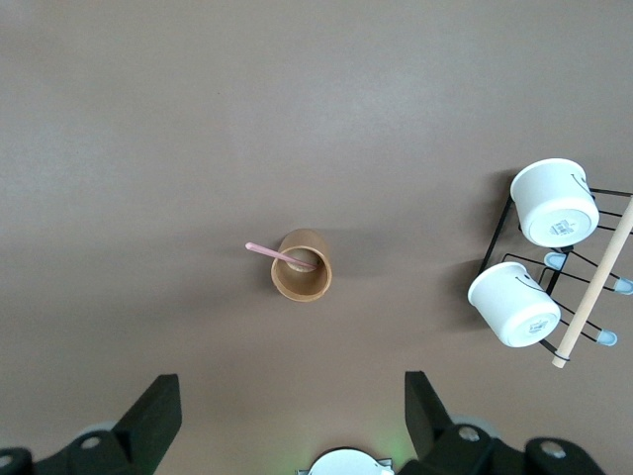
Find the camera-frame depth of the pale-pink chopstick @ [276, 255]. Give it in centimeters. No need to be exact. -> ~54 centimetres
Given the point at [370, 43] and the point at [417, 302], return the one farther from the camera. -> the point at [417, 302]
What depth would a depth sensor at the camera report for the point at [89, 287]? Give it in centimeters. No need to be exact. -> ~65 centimetres
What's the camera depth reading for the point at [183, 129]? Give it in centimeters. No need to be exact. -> ~59 centimetres
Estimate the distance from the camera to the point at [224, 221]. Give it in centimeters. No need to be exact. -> ~63 centimetres
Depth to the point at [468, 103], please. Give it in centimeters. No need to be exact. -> ~59 centimetres
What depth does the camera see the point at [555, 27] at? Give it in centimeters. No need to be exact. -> ~56 centimetres
